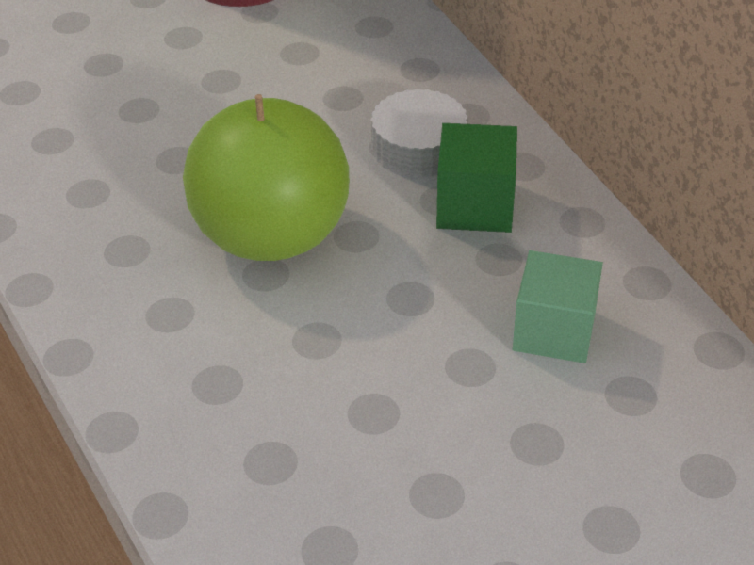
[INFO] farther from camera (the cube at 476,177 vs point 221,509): The cube at 476,177.
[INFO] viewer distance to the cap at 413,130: 52.5 centimetres.
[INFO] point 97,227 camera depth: 50.9 centimetres.
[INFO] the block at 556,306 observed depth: 43.9 centimetres.
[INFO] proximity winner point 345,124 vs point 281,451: Point 281,451.
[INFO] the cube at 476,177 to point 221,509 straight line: 15.8 centimetres.
